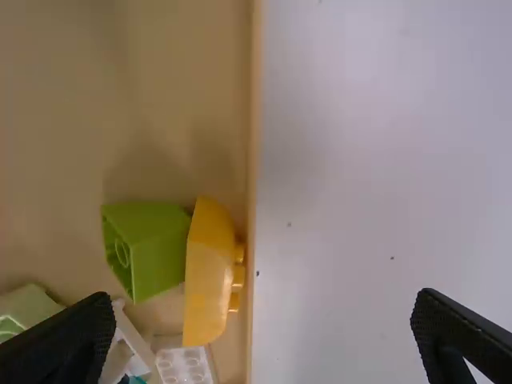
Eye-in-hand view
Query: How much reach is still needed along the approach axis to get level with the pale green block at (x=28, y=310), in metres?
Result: 0.038 metres.
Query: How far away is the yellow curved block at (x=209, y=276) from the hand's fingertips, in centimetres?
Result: 3.8 centimetres.
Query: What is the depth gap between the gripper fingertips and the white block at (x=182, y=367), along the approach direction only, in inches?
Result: 2.2 inches.
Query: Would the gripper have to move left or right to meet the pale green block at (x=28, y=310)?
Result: Left.
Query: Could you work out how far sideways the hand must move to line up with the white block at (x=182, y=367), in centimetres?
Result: Left 5.0 centimetres.
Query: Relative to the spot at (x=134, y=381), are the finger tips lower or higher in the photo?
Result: Higher.
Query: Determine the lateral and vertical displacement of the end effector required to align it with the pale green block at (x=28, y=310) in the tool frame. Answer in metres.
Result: Left 0.112 metres, down 0.042 metres.
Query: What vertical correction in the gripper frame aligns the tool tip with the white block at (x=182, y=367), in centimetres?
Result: Down 10.8 centimetres.
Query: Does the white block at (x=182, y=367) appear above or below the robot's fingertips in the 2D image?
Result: Below.
